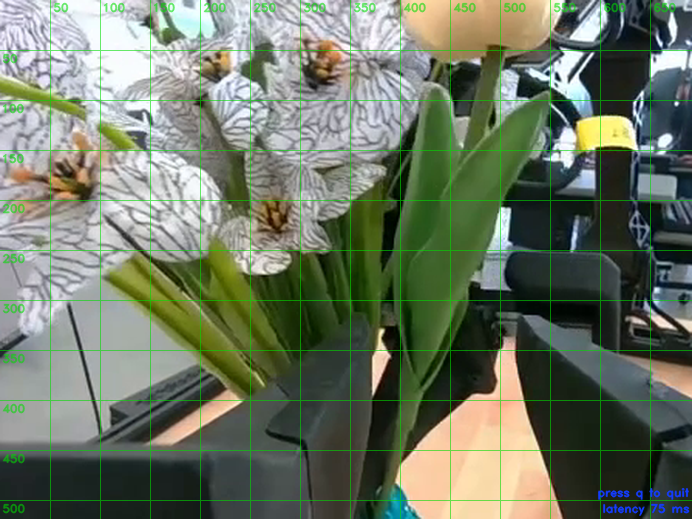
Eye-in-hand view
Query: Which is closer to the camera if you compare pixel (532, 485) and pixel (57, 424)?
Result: Pixel (532, 485)
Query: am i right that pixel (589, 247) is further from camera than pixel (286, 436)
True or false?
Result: True
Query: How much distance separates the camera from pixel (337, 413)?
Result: ~0.072 m
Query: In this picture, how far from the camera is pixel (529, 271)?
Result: ~0.171 m
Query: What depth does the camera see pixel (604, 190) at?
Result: ~0.533 m
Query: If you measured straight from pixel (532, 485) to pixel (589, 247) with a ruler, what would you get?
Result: ~0.301 m
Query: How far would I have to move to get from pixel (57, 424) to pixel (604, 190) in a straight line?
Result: ~1.994 m
